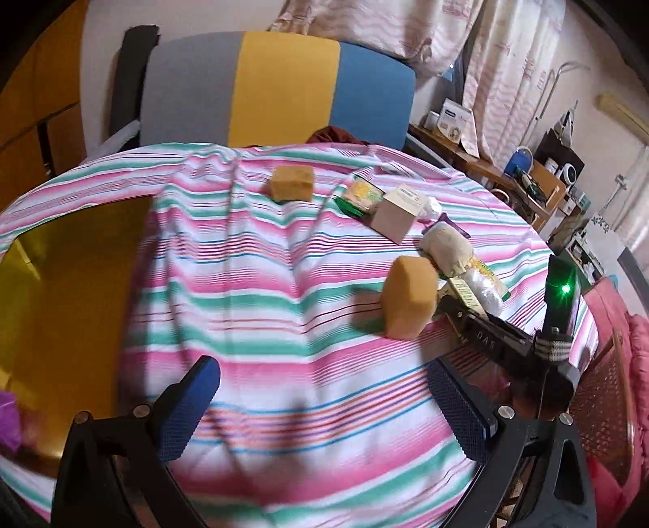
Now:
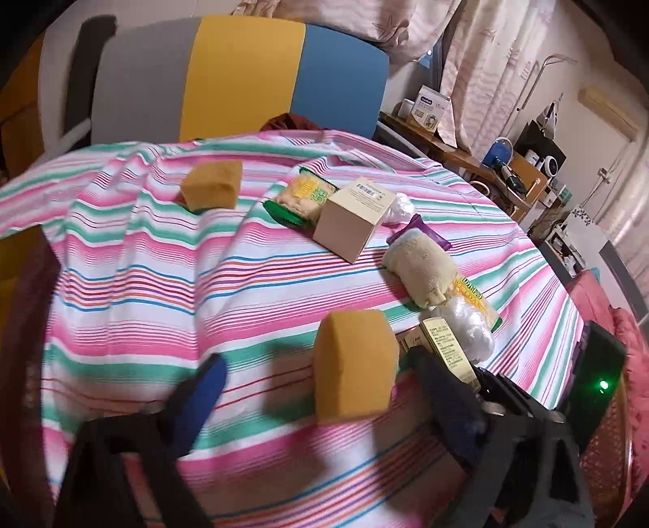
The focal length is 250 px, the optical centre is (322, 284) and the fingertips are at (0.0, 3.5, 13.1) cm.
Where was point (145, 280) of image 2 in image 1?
[257, 242]
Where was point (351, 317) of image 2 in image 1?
[410, 259]
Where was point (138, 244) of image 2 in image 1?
[245, 218]
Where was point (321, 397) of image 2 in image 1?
[391, 315]
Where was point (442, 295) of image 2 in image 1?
[463, 268]
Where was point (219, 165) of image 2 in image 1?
[295, 168]
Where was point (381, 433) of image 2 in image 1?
[426, 350]
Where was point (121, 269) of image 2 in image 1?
[233, 234]
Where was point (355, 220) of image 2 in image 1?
[402, 213]
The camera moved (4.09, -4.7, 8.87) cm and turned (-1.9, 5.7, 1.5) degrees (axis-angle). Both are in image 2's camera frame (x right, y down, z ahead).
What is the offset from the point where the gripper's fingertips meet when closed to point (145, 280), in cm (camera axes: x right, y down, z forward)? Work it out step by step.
Same point in image 1: (257, 242)
Lens distortion: too large to triangulate
Depth ≈ 15.6 cm
Right of the camera ≈ -13.5 cm
Down from the camera ≈ -0.3 cm
Offset = (right, down, depth) − fingertips = (-13.5, -0.3, 15.6) − (0.0, 3.5, 13.1) = (-13.5, -3.8, 2.5) cm
Would closing now pinch that exact spot? no
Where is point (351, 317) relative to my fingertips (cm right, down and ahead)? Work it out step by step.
Same point in image 1: (410, 259)
Lens distortion: small
With the camera's turn undone = (410, 259) rotated by (1.9, -5.7, -1.5) degrees = (382, 250)
Disparity in y = 250 − 317 = -67 px
Pixels from centre = 250 − 284 = -34 px
Depth = (focal length × move down − pixels from centre × move ahead) / disparity = (250 × (-4.7) − (-34) × 8.87) / (-67) = (-1175 − (-301.58)) / (-67) = -873.42 / (-67) = 13.0 cm
Right of the camera = (x − centre x) × depth / focal length = (351 − 322) × 13.0 / 250 = 1.5 cm
Down from the camera = (y − centre y) × depth / focal length = (317 − 284) × 13.0 / 250 = 1.7 cm
Offset = (right, down, depth) − fingertips = (1.5, 1.7, 13.0) − (0.0, 3.5, 13.1) = (1.5, -1.8, -0.1) cm
Would closing now pinch that exact spot? maybe
